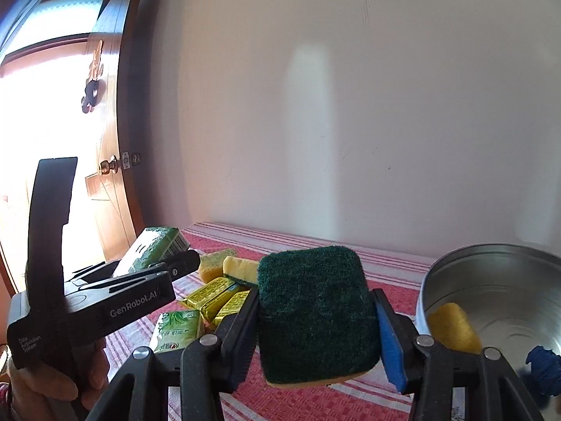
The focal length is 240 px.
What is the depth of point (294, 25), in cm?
32.6
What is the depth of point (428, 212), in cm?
34.7
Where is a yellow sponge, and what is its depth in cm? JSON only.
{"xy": [241, 270], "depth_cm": 28.9}
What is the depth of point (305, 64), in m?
0.35
